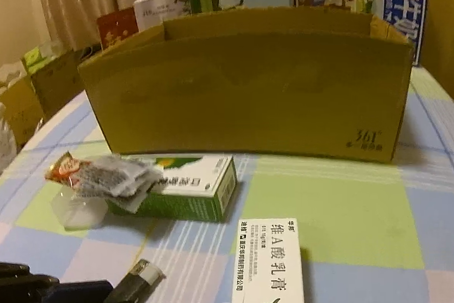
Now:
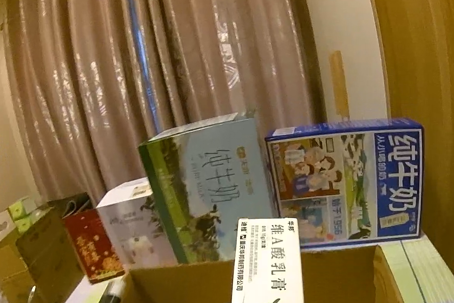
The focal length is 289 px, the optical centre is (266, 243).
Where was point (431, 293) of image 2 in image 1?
[422, 91]
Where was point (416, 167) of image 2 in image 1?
[419, 6]
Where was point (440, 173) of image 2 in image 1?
[444, 32]
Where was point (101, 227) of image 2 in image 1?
[134, 20]
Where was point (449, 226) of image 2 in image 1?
[449, 82]
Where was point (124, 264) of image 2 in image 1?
hidden
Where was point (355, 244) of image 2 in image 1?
hidden
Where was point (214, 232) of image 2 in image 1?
hidden
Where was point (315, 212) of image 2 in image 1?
hidden
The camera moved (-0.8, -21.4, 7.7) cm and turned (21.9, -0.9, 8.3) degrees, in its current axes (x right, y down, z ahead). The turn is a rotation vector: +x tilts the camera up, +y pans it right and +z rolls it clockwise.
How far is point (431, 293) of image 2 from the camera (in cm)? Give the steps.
Same point in image 1: (422, 91)
Lens distortion: too large to triangulate
Estimated depth ≈ 39.2 cm
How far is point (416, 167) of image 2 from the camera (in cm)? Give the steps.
Same point in image 1: (419, 6)
Lens distortion: too large to triangulate
Estimated depth ≈ 44.7 cm
